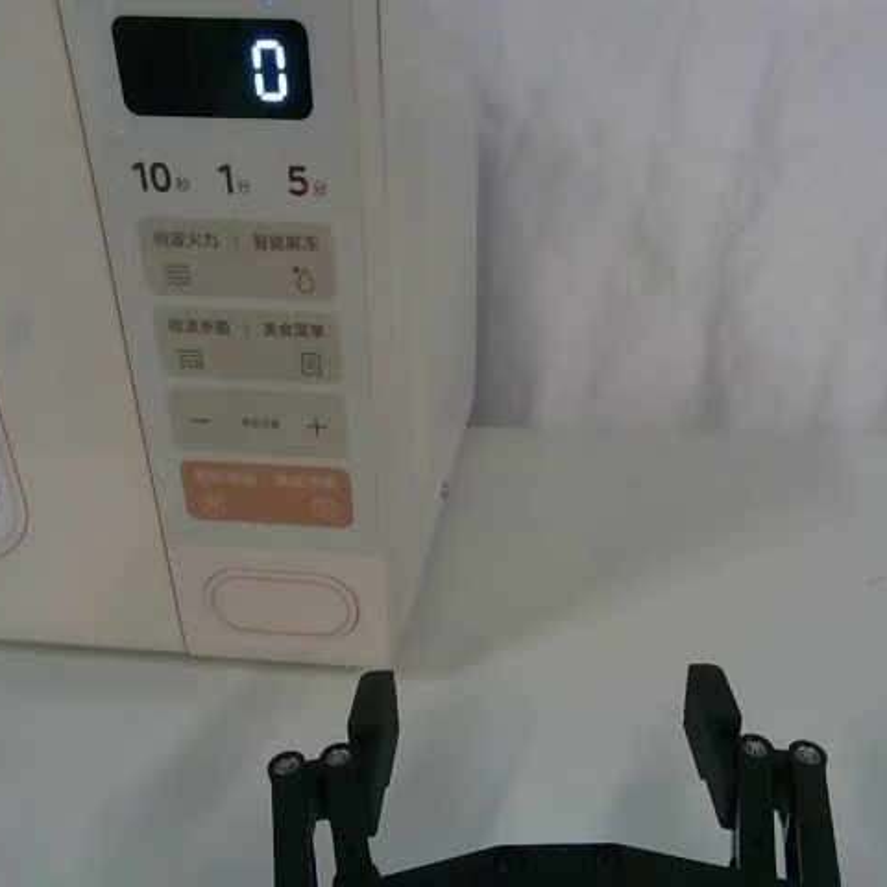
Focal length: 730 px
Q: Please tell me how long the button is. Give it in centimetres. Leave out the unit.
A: 5.7
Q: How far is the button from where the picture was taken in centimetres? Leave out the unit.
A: 26.8
